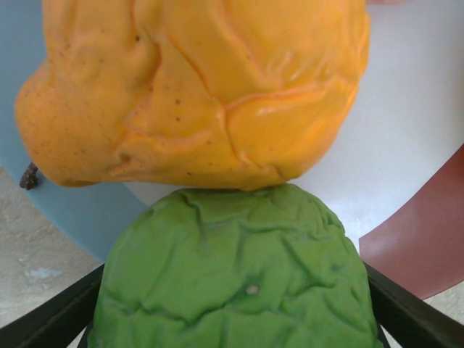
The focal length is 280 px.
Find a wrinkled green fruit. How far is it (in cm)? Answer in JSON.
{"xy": [233, 268], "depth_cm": 6.0}
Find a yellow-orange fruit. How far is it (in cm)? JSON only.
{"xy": [195, 94], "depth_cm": 4.6}
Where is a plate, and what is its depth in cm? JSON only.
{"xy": [414, 137], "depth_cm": 10.8}
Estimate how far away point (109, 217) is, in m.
0.10
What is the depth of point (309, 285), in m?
0.06
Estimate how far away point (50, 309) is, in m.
0.07
